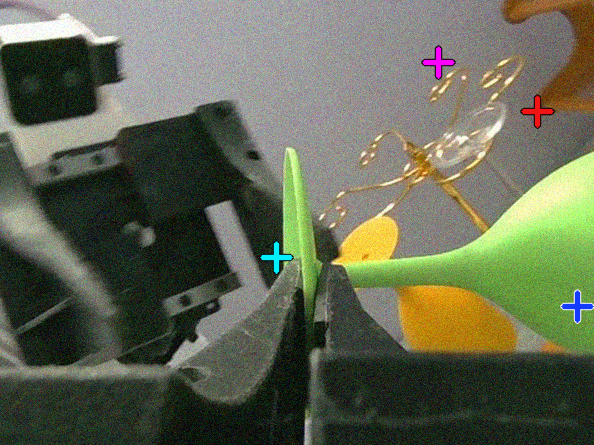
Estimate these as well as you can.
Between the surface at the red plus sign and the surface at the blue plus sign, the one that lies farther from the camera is the surface at the red plus sign.
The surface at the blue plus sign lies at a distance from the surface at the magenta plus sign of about 30.3 inches.
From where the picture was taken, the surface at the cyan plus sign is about 9.9 inches away.
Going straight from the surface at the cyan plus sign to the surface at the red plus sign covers 30.6 inches.
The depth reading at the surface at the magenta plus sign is 33.2 inches.
